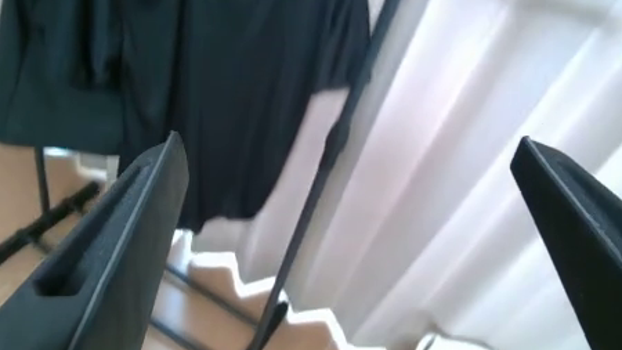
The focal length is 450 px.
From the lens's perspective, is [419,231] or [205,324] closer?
[419,231]

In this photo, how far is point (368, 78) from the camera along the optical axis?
2.068ft

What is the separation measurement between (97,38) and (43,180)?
833 mm

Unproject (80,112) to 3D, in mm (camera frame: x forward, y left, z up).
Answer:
(763, 394, 107)

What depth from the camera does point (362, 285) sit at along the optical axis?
1.208 meters

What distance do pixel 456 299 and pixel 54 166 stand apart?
1379 millimetres

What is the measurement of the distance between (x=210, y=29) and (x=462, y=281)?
75.8cm

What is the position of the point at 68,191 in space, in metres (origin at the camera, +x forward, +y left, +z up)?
(1.496, 0.814, -0.055)

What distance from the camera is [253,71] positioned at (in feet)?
2.679

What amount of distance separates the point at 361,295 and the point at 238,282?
406 millimetres

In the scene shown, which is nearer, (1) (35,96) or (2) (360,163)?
(1) (35,96)

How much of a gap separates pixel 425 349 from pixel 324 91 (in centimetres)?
63.7

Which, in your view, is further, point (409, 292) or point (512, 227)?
point (409, 292)

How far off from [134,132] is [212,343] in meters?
0.723

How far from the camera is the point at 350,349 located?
1326 mm

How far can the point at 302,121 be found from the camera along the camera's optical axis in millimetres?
921

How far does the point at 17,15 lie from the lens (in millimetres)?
633

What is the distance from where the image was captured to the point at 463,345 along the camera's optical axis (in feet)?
3.546

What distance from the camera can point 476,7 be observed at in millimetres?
727

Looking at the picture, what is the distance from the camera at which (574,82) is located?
67.7 cm

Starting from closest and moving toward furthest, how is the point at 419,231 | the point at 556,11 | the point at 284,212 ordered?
the point at 556,11 → the point at 419,231 → the point at 284,212

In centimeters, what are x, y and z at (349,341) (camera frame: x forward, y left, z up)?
(130.9, -11.1, -48.8)

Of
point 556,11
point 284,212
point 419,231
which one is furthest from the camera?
point 284,212
